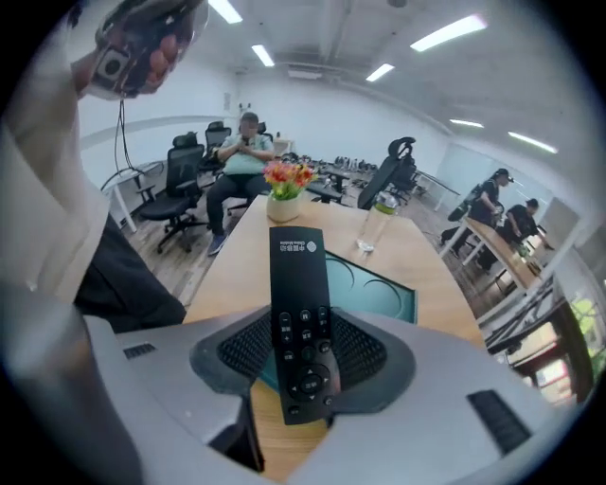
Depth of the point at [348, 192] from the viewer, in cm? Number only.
303
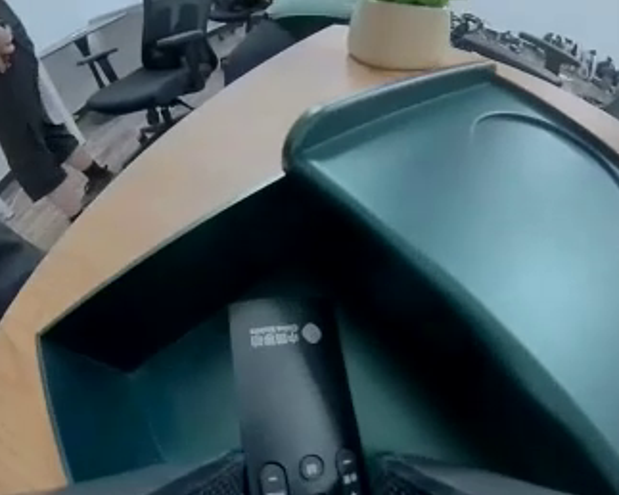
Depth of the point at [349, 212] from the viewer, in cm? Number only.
10
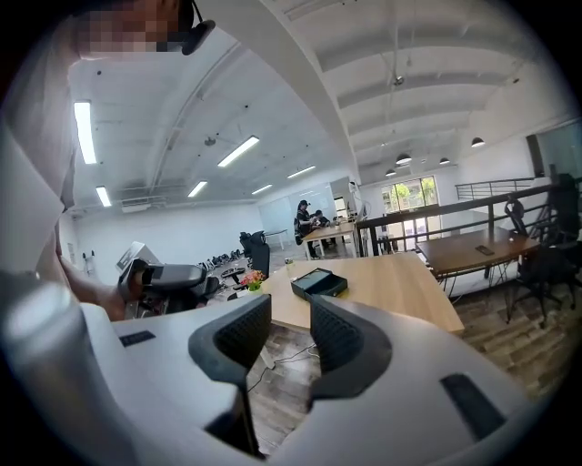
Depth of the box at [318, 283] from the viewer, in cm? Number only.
80
